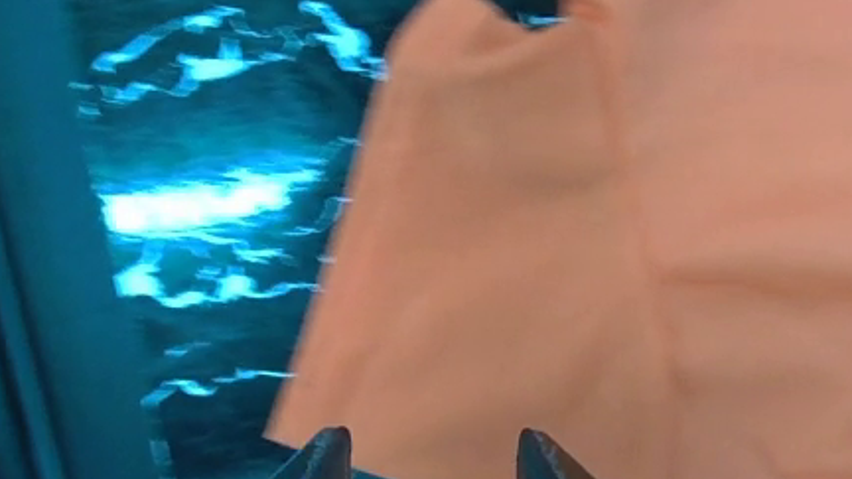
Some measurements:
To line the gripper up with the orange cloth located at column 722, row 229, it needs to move 9.5 cm right.
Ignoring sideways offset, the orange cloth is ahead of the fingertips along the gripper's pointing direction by 11.0 cm.
